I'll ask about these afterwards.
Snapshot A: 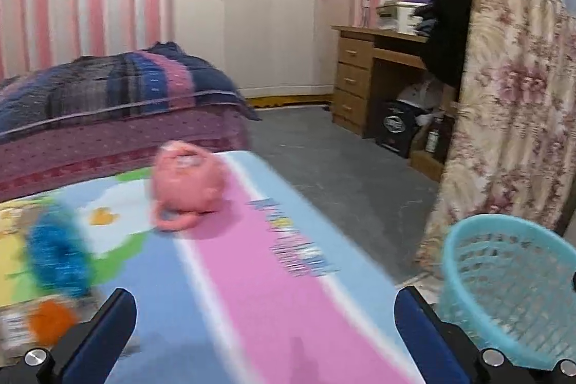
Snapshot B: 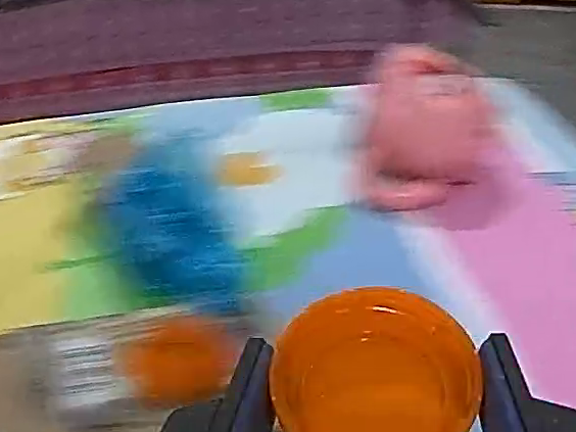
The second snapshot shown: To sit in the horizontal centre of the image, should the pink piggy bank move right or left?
left

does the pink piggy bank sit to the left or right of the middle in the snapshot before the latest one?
left

